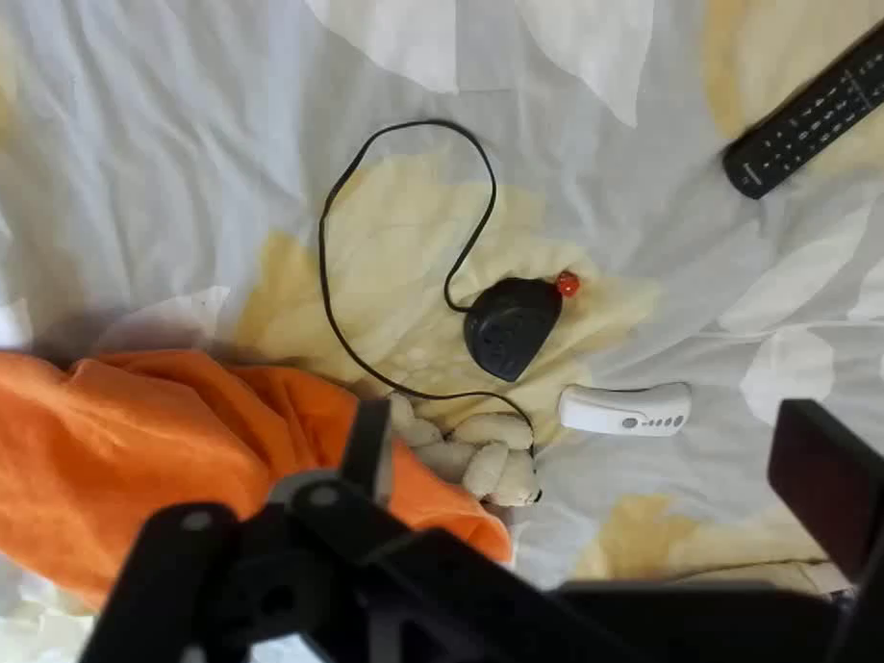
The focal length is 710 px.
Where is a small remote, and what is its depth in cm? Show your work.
Position in the image: (607, 409)
Endpoints: (558, 409), (691, 409)
Size in pixels = 691 - 558 = 133 px
Actual size ≈ 13.4 cm
Depth = focal length × actual size / size in pixels = 710 × 13.4 / 133 = 71.5 cm
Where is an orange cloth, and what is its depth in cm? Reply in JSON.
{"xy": [139, 433], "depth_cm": 58.6}
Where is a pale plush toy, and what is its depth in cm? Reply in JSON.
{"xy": [487, 453], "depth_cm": 68.9}
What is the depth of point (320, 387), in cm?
65.3
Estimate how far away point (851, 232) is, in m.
0.614
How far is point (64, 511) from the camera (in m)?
0.607
